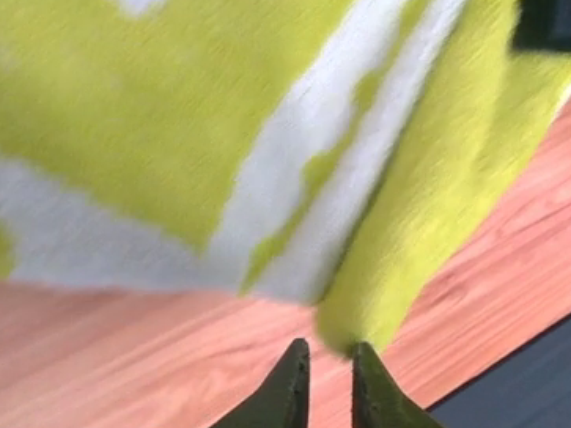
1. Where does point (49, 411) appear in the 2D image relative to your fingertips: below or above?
Point (49, 411) appears below the fingertips in the 2D image.
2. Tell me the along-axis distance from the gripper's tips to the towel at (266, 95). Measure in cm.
3.3 cm.
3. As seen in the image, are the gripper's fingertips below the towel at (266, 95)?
Yes.
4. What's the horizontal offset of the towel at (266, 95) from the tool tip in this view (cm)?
Something like 1.4 cm to the left.
